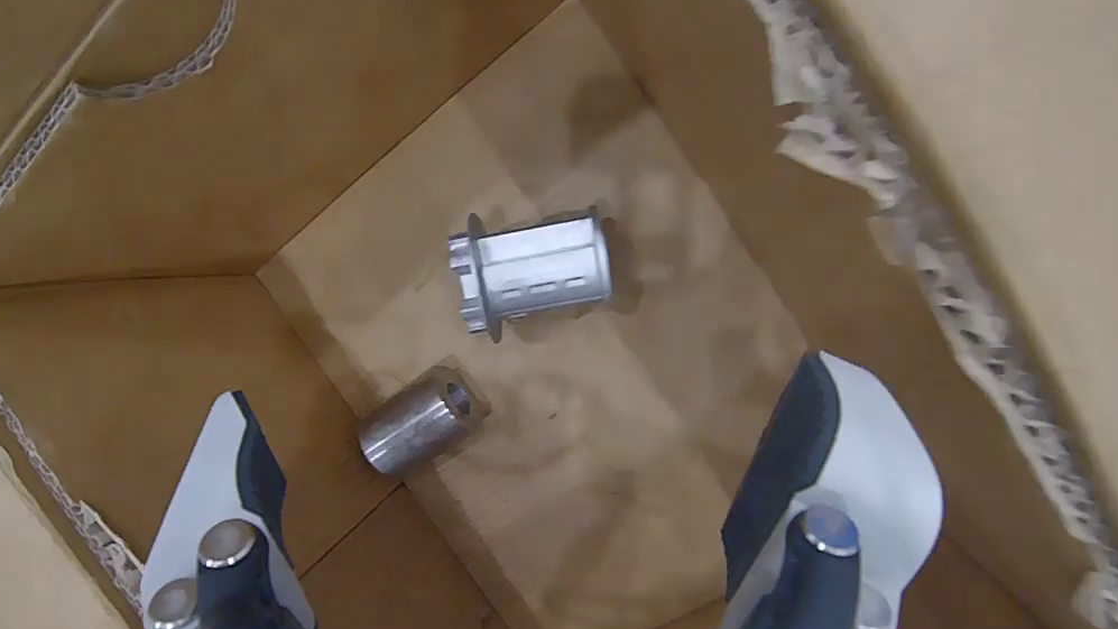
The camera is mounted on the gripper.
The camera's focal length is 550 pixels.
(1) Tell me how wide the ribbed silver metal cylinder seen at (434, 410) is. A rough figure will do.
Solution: It measures about 34 millimeters.
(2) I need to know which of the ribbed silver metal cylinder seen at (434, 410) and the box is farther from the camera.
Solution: The ribbed silver metal cylinder lies farther out.
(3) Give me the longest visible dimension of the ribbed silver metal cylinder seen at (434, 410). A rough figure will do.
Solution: 57 millimeters end to end.
